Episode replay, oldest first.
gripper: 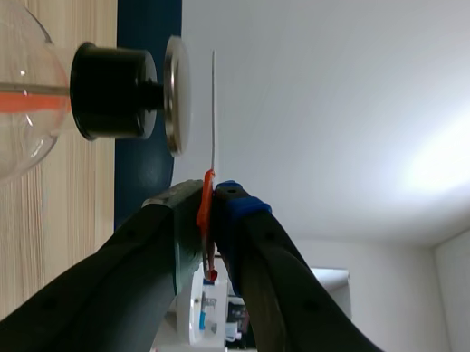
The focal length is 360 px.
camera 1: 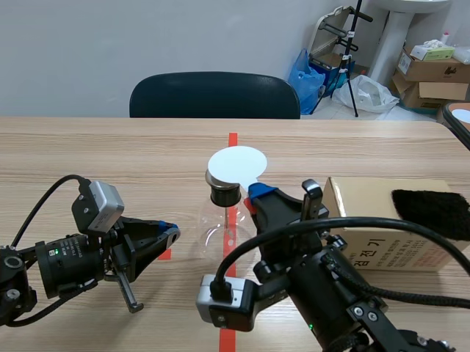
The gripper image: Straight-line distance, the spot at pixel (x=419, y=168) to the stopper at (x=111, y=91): one hundred seventy-five centimetres.
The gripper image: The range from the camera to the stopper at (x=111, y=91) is thirteen centimetres.
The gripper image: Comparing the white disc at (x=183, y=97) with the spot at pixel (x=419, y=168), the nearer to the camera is the white disc at (x=183, y=97).
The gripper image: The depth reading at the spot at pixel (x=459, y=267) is two hundred twenty-five centimetres.
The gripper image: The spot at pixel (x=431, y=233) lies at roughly two hundred twenty-nine centimetres from the camera.
